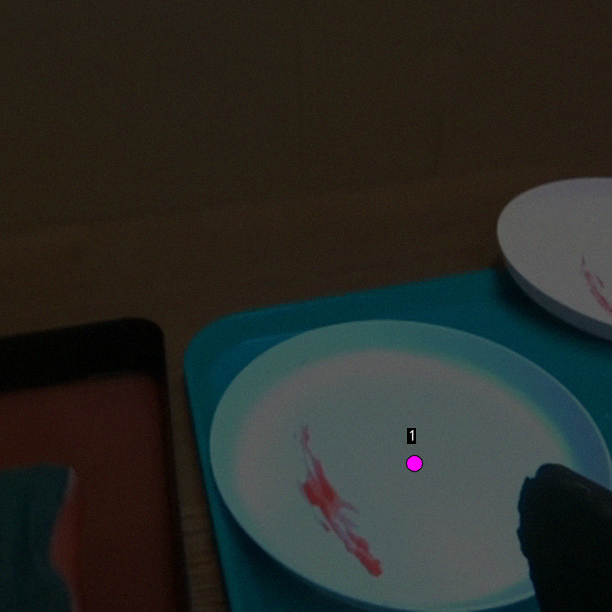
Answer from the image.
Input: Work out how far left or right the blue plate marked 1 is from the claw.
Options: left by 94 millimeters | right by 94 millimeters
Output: right by 94 millimeters
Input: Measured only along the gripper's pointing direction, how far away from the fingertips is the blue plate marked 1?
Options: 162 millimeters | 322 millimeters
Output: 162 millimeters
